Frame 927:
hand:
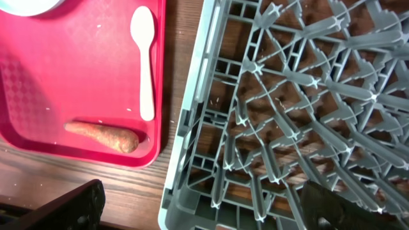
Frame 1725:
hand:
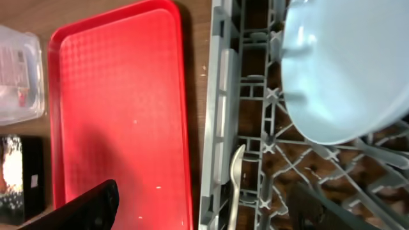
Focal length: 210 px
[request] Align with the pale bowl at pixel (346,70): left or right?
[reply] To reach the pale bowl at pixel (346,70), the hand has to go right.
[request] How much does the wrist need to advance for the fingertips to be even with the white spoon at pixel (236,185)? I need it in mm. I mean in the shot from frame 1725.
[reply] In the gripper's forward direction, the gap from the tips to the white spoon at pixel (236,185) measures 127 millimeters.
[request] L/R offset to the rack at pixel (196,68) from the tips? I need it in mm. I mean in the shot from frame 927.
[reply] With respect to the gripper tips, the lateral displacement of the rack at pixel (196,68) is 6 millimeters to the left.
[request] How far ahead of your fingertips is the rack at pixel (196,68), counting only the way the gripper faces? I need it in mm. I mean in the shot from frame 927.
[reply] Along where the gripper points, the separation between its tips and the rack at pixel (196,68) is 121 millimeters.
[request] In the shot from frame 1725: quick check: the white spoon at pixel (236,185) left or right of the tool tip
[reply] The side of the gripper that the white spoon at pixel (236,185) is on is the right.
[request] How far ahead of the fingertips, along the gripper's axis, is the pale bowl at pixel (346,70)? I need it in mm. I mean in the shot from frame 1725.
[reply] Moving straight along its axis, the tool tip reaches the level of the pale bowl at pixel (346,70) after 96 millimeters.
